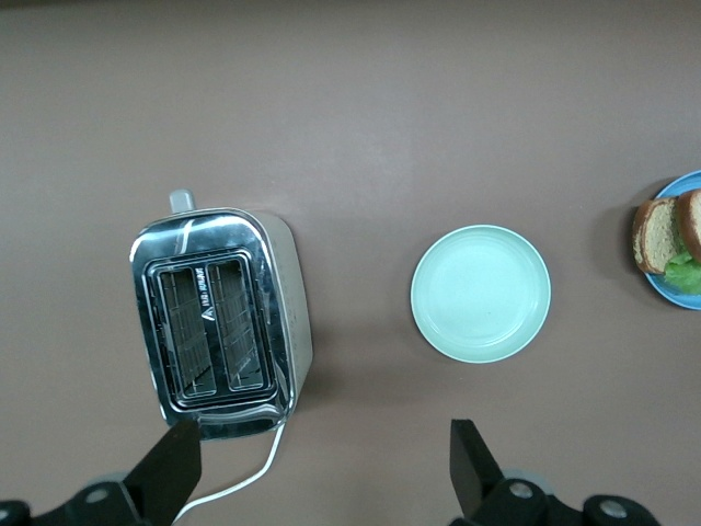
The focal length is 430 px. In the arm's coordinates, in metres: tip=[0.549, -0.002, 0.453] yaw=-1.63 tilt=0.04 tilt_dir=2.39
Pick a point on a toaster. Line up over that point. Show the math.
Toaster: pixel (220, 287)
Where the gripper would land: (356, 271)
Offset right in the image ≈ -0.150 m
Offset up in the image ≈ 0.004 m
Image right, in the arm's axes = (cos(yaw), sin(yaw)) = (cos(-1.63), sin(-1.63)) = (-0.059, -0.998)
Image up, in the arm's axes = (-sin(yaw), cos(yaw)) = (0.998, -0.059)
Move = offset right · image right + offset up · image up = -0.150 · (-0.059, -0.998) + 0.004 · (0.998, -0.059) = (0.013, 0.149) m
Goal = tip + move = (0.549, -0.002) + (0.013, 0.149) = (0.562, 0.147) m
Distance to move = √(0.013² + 0.149²) = 0.150 m
Lined up before the move (within 0.02 m)? 0.150 ≥ 0.02, so no
